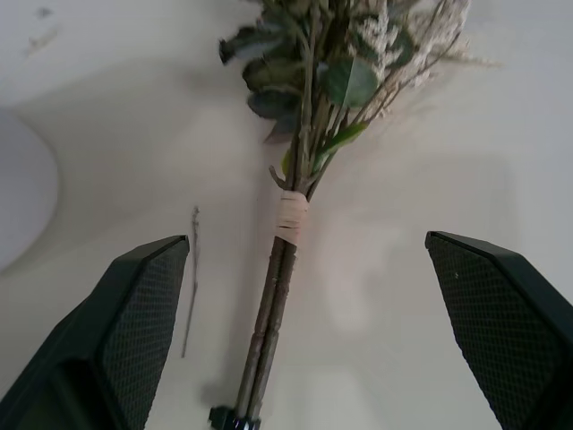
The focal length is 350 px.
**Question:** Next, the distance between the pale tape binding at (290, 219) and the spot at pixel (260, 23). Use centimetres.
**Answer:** roughly 9.6 cm

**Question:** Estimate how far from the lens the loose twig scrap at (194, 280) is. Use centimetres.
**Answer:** roughly 17.4 cm

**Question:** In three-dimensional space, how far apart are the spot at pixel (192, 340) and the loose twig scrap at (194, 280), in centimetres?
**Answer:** roughly 2.8 cm

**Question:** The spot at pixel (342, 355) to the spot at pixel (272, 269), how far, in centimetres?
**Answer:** roughly 5.3 cm

